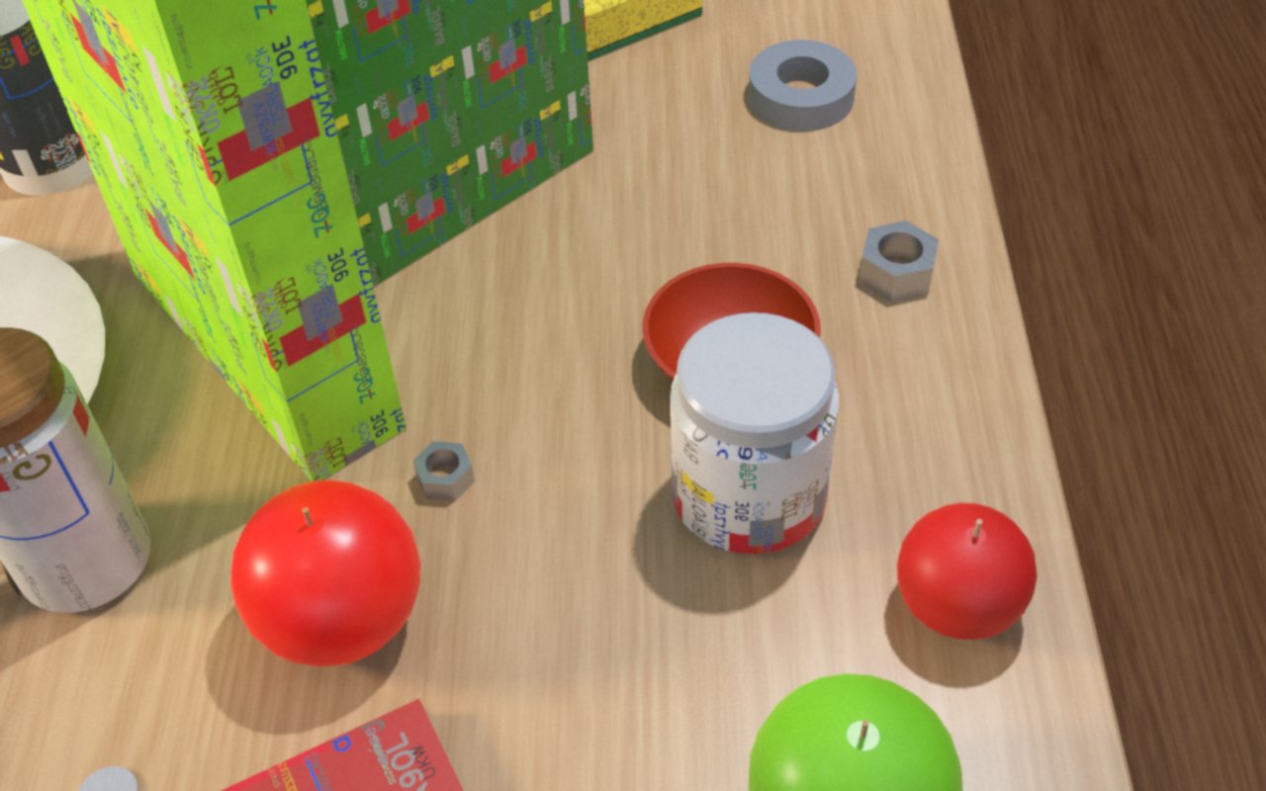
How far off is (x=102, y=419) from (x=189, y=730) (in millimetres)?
195

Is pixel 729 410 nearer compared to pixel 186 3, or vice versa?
pixel 186 3

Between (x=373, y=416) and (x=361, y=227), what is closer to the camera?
(x=373, y=416)

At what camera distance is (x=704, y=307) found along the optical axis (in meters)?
0.787

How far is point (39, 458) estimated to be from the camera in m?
0.603

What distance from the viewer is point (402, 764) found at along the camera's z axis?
0.621 meters

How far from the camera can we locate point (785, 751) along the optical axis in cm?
55.8

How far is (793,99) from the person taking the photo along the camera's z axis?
88.2 centimetres

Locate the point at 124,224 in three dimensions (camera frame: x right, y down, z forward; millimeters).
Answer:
(-269, -90, 776)

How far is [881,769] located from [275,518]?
27.3cm

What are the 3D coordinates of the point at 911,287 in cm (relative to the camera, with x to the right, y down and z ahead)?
(15.0, -5.9, 79.4)

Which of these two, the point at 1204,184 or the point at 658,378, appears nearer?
the point at 658,378

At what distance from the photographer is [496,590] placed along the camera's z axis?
0.688m

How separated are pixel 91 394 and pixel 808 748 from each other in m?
0.414

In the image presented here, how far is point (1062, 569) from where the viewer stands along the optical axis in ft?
2.254

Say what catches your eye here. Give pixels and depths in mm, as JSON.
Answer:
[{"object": "jar", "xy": [753, 432], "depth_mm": 625}, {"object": "nut", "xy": [439, 459], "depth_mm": 731}]

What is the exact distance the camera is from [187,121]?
0.561 m

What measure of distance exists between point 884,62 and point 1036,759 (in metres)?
0.478
